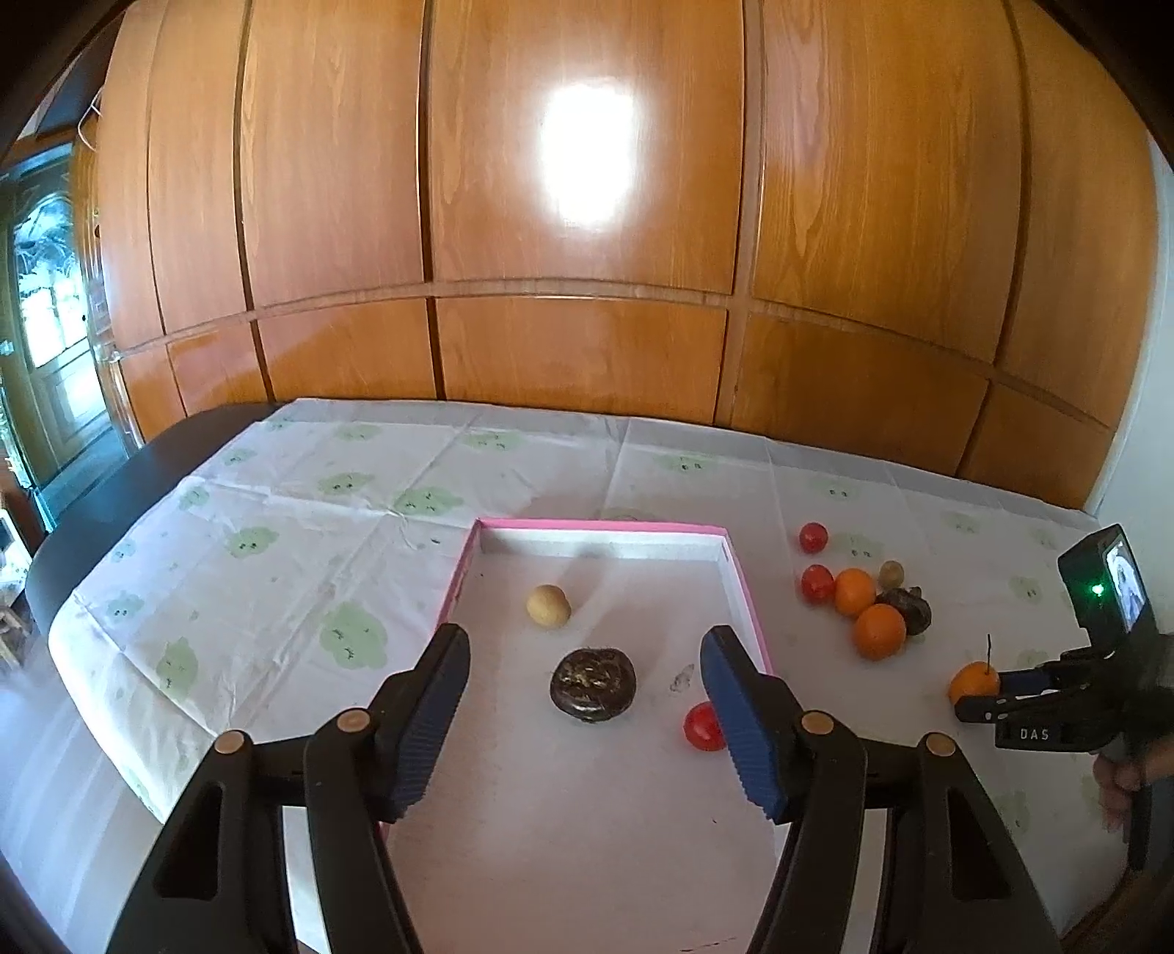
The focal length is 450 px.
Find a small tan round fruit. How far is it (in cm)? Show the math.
Position in the image: (548, 607)
Endpoints: (537, 586), (557, 627)
Apparent span = sqrt((557 - 537)^2 + (627 - 586)^2) = 46 px
Real span ≈ 2.8 cm
Depth = focal length * real span / apparent span = 450 * 2.8 / 46 = 27.4 cm
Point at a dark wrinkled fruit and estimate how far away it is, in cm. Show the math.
Position in the image: (593, 684)
Endpoints: (550, 686), (636, 684)
Apparent span = sqrt((636 - 550)^2 + (686 - 684)^2) = 86 px
Real span ≈ 4.5 cm
Depth = focal length * real span / apparent span = 450 * 4.5 / 86 = 23.5 cm
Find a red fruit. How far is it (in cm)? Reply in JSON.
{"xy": [817, 581], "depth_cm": 29.9}
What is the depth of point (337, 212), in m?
0.452
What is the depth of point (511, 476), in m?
0.426
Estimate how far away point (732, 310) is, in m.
0.463
